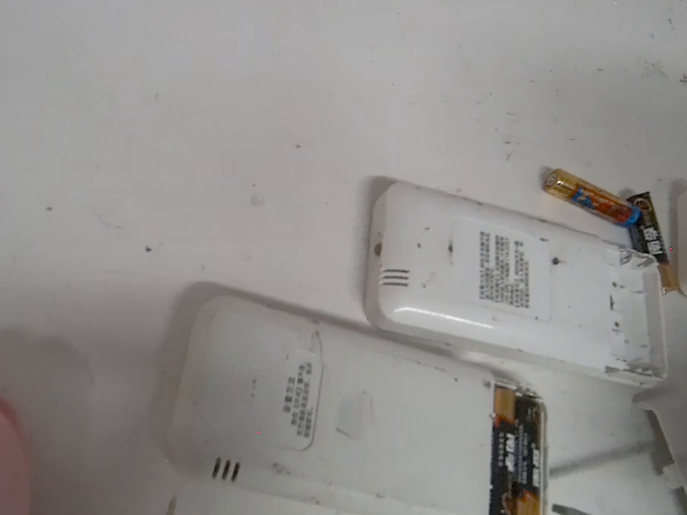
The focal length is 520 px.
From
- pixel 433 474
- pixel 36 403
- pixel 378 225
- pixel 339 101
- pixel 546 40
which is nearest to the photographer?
pixel 36 403

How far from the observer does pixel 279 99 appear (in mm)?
216

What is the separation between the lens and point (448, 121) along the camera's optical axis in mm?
245

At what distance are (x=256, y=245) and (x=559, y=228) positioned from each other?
4.80 inches

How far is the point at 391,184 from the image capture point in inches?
8.72

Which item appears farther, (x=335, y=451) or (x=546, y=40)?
(x=546, y=40)

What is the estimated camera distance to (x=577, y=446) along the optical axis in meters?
0.213

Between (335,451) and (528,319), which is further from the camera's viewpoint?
(528,319)

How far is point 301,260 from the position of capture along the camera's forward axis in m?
0.195

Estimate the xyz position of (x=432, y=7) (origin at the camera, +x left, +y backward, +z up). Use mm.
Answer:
(-39, -267, 109)

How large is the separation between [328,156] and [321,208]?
0.073 feet

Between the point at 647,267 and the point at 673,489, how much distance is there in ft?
0.278

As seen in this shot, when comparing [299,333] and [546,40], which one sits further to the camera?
[546,40]

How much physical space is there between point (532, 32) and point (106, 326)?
245 mm

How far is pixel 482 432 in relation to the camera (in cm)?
18.1

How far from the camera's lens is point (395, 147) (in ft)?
0.752

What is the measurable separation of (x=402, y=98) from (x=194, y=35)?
9.2 cm

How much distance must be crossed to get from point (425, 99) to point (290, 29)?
0.216ft

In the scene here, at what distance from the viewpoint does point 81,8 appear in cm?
19.5

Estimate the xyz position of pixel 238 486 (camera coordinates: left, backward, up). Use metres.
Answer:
(0.033, -0.154, -0.067)

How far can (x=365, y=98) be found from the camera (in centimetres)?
23.2

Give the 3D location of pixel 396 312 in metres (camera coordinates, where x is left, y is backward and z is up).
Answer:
(-0.017, -0.188, -0.019)

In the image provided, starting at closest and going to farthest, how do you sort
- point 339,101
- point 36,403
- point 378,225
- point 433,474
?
1. point 36,403
2. point 433,474
3. point 378,225
4. point 339,101
